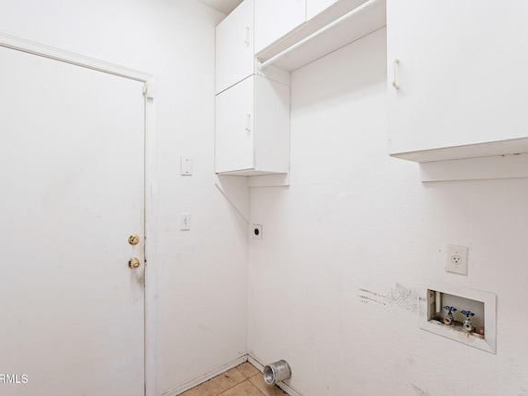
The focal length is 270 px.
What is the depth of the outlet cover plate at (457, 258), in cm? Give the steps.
Edges: (457, 245), (457, 274)
Real size ≈ 11.8 cm
Size in the image = 274 - 245 = 29 px
Distance = focal length * real size / size in the image = 270 * 11.8 / 29 = 109.9 cm
